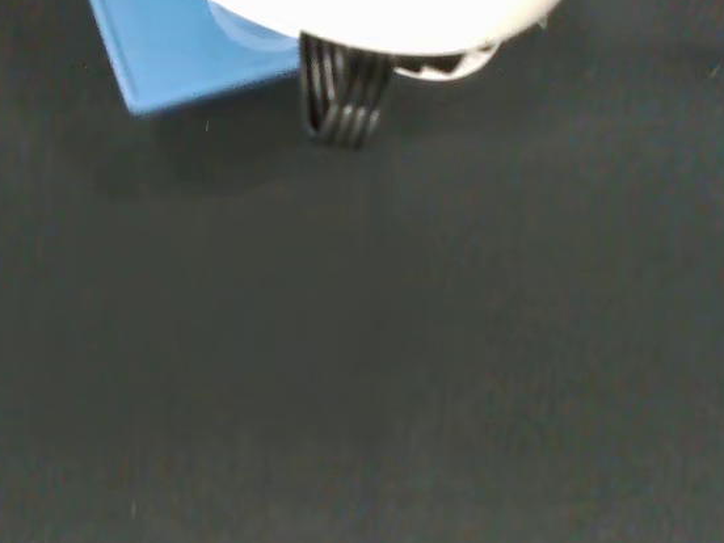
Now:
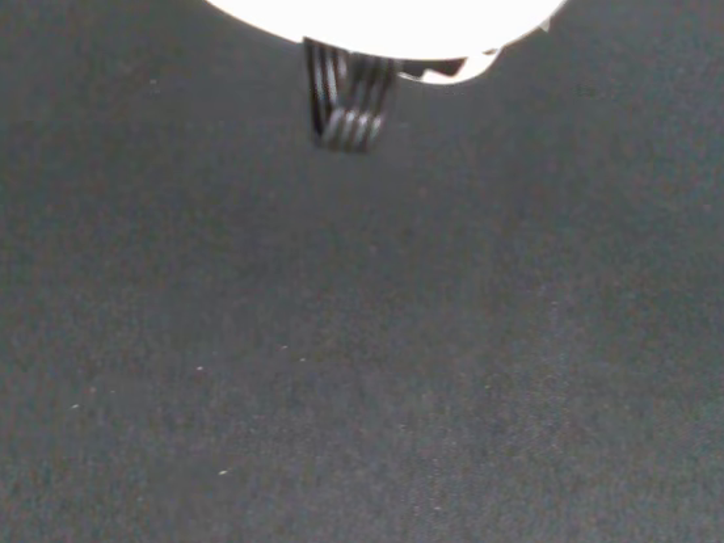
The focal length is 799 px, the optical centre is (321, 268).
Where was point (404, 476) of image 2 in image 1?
out of view
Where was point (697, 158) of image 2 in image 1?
[505, 312]
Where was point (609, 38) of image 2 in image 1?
[429, 228]
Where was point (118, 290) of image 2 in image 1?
[58, 449]
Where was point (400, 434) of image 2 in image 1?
out of view
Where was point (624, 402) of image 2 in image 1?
[472, 510]
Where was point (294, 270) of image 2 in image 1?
[201, 421]
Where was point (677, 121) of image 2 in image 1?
[487, 285]
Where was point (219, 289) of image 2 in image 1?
[141, 441]
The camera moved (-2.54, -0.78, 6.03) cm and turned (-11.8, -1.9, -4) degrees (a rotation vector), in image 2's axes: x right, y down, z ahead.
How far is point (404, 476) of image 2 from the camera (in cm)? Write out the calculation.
In image 1: out of view, so can't triangulate
Estimated depth ≈ 21.7 cm
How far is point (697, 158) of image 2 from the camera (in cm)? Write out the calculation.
In image 1: (505, 312)
Lens distortion: small
With the camera's turn undone = (505, 312) rotated by (11.8, 1.9, 4) degrees = (537, 160)
Disparity in x = 537 - 697 = -160 px
Pixels from centre = 537 - 321 = 216 px
Depth = (focal length * move right - pixels from centre * move ahead) / disparity = (799 * (-2.54) - 216 * 6.03) / (-160) = (-2029.46 - 1302.48) / (-160) = -3331.94 / (-160) = 20.8 cm
